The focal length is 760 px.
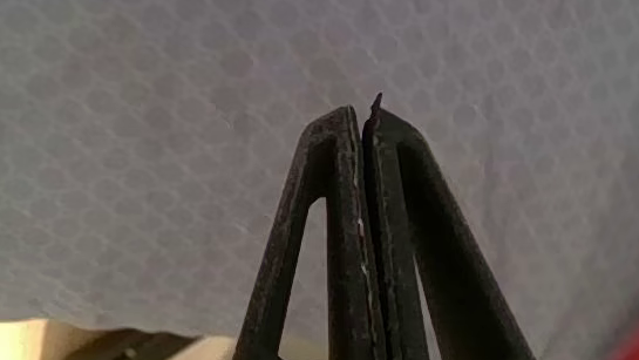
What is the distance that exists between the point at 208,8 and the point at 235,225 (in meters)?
0.058

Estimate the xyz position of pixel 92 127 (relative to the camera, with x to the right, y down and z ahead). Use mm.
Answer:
(-52, -12, 173)

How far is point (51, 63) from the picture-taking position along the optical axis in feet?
0.537

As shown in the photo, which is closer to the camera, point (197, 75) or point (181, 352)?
point (197, 75)

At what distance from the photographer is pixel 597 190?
0.221 m

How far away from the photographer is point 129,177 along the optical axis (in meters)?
0.182

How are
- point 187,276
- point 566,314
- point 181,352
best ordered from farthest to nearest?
point 181,352 → point 566,314 → point 187,276

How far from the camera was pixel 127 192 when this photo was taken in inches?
7.26

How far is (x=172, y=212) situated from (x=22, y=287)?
4.9cm

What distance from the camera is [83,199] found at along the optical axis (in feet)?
0.600

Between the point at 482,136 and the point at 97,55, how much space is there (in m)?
0.099

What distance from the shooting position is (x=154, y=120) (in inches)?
6.89

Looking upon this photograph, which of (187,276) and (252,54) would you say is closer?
(252,54)

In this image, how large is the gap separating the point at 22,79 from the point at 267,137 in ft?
0.188

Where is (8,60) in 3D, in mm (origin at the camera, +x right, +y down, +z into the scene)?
(-67, -26, 162)

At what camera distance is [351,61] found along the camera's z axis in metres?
0.180

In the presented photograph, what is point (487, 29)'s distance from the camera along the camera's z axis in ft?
0.620

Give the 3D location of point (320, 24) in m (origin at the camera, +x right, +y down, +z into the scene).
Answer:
(0.000, -0.036, 0.174)

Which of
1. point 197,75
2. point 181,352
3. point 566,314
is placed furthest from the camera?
point 181,352

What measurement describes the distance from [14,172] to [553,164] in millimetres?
140

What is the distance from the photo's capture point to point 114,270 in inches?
7.86

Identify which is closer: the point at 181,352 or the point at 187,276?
the point at 187,276
